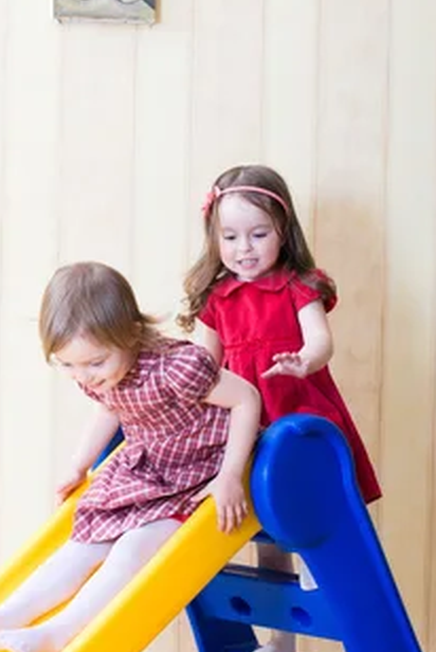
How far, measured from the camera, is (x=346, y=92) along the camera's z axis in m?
2.91

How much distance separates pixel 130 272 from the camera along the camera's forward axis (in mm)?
2829

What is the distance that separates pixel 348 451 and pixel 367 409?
21.4 inches

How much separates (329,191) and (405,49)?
13.0 inches

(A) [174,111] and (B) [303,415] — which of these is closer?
(B) [303,415]

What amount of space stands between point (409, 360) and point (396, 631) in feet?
2.23

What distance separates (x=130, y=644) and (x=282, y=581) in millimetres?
443

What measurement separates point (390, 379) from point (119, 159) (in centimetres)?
70

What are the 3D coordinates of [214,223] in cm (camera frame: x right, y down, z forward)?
(-1, -19, 264)

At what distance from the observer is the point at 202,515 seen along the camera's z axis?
2201mm

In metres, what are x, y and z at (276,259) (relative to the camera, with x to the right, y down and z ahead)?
(0.11, -0.12, 2.62)

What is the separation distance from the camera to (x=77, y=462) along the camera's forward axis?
2494 millimetres

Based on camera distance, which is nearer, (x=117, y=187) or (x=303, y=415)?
(x=303, y=415)

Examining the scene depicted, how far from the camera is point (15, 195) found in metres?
2.79

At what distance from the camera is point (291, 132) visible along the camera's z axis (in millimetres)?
2887

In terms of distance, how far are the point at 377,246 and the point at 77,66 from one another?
699 millimetres

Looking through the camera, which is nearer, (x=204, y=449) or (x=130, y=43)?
(x=204, y=449)

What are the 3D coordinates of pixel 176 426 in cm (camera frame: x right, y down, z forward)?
(-7, 16, 233)

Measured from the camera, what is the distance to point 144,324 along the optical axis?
2.27 m

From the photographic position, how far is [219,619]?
263 cm

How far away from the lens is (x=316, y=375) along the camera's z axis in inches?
103
